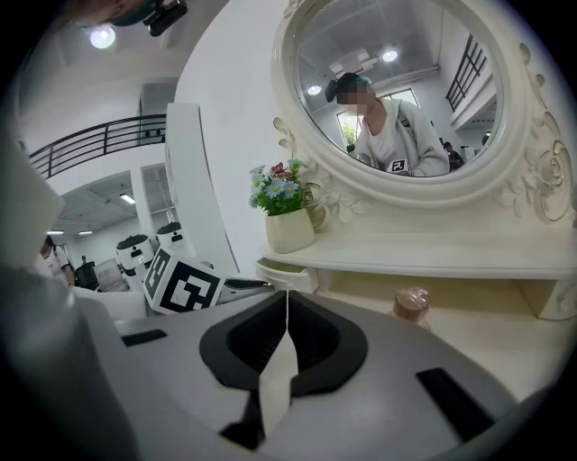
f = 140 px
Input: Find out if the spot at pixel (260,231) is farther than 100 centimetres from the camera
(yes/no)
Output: no
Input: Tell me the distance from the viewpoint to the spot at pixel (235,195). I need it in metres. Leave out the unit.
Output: 0.651
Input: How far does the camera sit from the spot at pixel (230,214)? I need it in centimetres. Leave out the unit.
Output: 77.4
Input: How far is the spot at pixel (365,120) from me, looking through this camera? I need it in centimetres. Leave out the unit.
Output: 19.9
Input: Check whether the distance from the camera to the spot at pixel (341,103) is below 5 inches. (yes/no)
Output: no
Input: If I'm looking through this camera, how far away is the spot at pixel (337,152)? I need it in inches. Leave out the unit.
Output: 9.4
